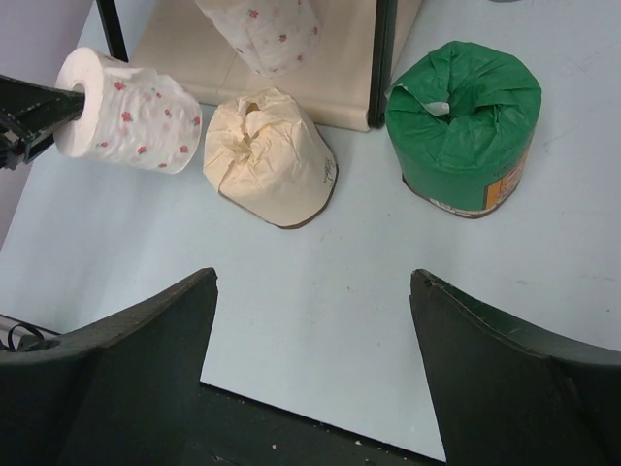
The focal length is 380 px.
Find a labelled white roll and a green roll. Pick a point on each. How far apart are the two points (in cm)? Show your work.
Labelled white roll: at (275, 34), depth: about 42.9 cm
Green roll: at (462, 111), depth: about 28.1 cm
Offset across the image: about 20.6 cm
Depth offset = 42.9 - 28.1 = 14.8 cm
Distance = sqrt(offset across the image^2 + depth offset^2) = sqrt(20.6^2 + 14.8^2) = 25.4 cm
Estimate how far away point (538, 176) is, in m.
0.351
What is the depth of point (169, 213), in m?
0.524
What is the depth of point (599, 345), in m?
0.299
